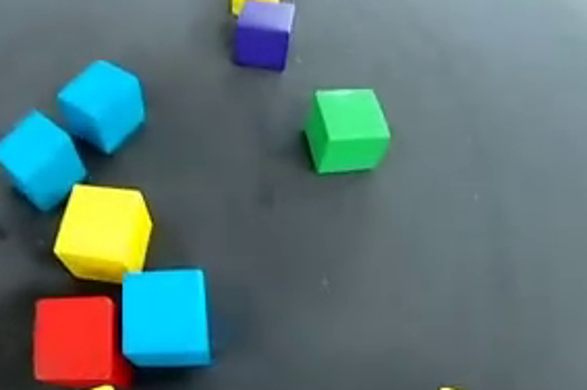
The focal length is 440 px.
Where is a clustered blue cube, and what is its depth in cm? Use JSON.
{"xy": [40, 158], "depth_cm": 17.2}
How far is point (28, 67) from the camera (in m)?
0.23
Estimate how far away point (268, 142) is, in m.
0.22
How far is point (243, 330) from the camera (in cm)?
17.8
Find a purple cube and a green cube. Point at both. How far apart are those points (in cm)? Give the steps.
Purple cube: at (266, 19), depth ≈ 22.1 cm
Green cube: at (345, 127), depth ≈ 19.2 cm
Gap in the image plane ≈ 8.0 cm
Depth gap = 22.1 - 19.2 = 2.9 cm
Total distance = sqrt(gap in the image plane^2 + depth gap^2) = sqrt(8.0^2 + 2.9^2) = 8.5 cm
